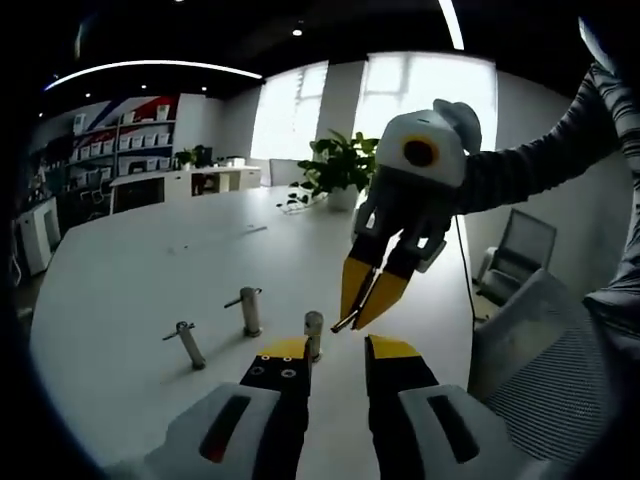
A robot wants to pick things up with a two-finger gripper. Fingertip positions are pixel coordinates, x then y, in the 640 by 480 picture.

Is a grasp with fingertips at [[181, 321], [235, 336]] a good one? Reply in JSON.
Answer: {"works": false, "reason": "misses"}

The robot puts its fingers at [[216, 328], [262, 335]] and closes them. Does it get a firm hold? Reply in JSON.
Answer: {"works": false, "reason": "misses"}

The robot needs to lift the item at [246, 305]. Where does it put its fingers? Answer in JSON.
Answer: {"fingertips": [[237, 307], [263, 316]]}

